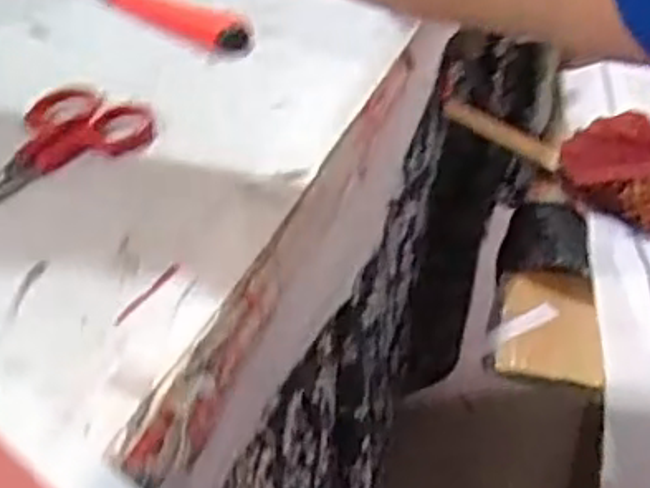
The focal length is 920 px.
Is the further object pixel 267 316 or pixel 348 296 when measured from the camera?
pixel 348 296

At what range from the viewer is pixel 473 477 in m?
1.323

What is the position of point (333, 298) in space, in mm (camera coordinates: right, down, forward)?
(5, 30, 510)

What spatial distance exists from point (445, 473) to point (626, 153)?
66.2cm

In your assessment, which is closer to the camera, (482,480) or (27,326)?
(27,326)

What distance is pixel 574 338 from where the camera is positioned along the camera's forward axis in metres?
0.668

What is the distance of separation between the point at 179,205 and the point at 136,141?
58 millimetres

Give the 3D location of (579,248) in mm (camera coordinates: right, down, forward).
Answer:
(203, 4, 723)

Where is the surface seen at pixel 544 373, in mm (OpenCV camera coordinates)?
(157, 92, 644)

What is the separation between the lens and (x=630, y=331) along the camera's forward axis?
2.174ft

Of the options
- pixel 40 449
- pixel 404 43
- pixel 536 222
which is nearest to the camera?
pixel 40 449

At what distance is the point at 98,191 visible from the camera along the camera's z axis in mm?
445

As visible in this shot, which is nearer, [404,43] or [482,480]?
[404,43]

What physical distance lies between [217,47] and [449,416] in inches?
34.31

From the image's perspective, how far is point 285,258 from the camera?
430 mm

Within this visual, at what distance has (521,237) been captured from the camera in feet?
2.526

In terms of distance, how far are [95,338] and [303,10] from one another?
11.17 inches

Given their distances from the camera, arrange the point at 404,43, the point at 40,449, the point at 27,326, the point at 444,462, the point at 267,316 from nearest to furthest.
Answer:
the point at 40,449 → the point at 27,326 → the point at 267,316 → the point at 404,43 → the point at 444,462

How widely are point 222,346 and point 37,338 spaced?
71 mm

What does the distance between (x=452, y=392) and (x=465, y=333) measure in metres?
0.090

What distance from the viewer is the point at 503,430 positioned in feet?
4.379

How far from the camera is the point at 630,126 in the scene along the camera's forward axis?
2.730 feet

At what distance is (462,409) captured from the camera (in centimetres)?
132.1
